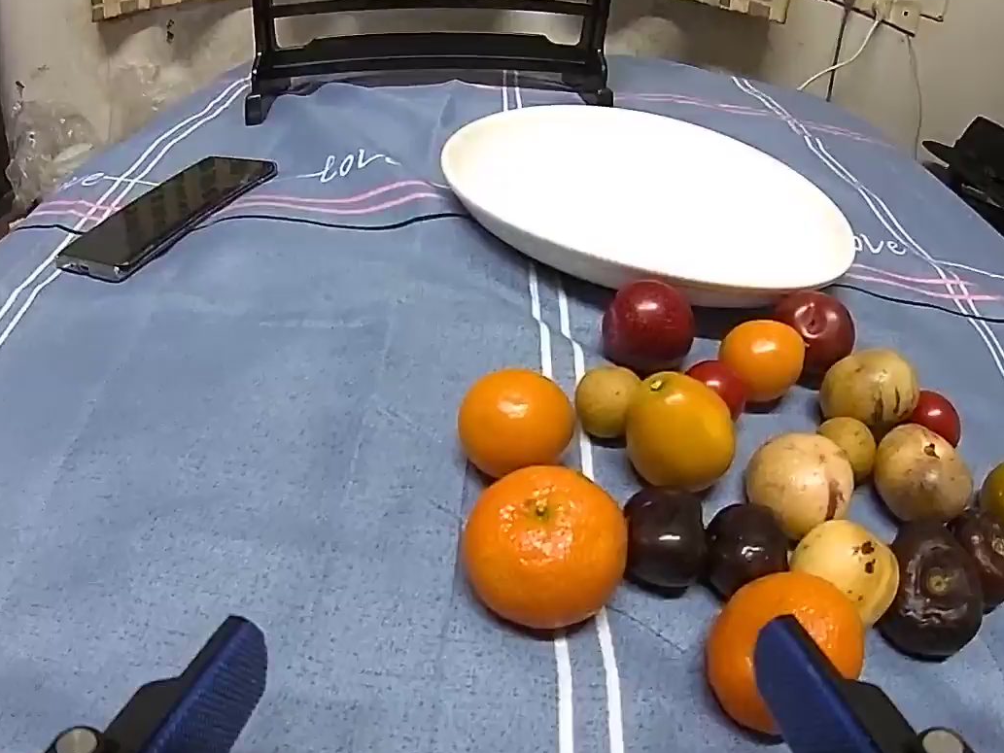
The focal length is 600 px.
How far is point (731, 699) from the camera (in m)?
0.137
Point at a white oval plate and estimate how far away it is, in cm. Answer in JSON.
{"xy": [613, 197], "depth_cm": 35.4}
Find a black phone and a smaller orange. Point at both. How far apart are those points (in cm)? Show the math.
Black phone: at (159, 215), depth ≈ 31.2 cm
Smaller orange: at (516, 417), depth ≈ 18.2 cm
Offset in the image plane ≈ 26.3 cm
Depth offset = 31.2 - 18.2 = 13.0 cm
Total distance = √(offset in the image plane² + depth offset²) = √(26.3² + 13.0²) = 29.3 cm
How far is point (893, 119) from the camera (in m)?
1.050
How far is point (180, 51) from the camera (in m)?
0.953
